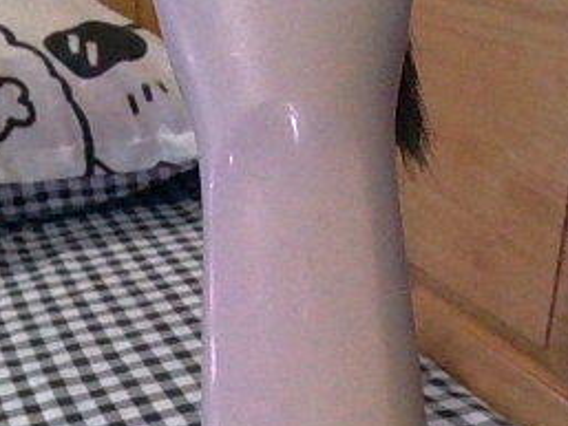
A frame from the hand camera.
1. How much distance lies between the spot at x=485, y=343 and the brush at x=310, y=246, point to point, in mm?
466 millimeters.
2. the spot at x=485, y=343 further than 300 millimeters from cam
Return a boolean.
True
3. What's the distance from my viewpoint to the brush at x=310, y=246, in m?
0.092 meters.
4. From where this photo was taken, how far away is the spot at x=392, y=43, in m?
0.110 meters.
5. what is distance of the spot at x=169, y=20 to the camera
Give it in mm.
117 millimeters.
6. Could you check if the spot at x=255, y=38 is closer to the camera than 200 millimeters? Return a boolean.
True
